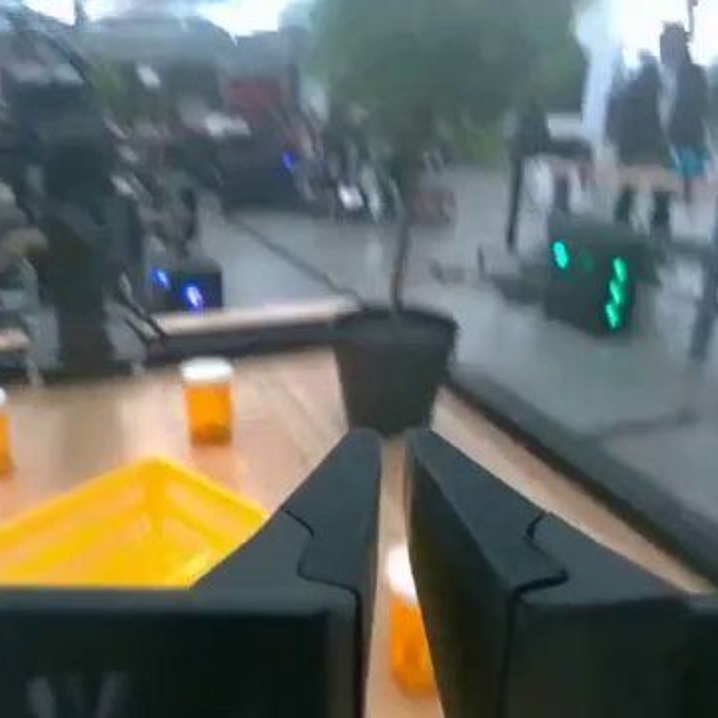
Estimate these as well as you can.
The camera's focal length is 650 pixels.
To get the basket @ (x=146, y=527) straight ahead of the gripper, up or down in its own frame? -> Down.
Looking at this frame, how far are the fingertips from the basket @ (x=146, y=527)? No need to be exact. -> Roughly 365 mm.
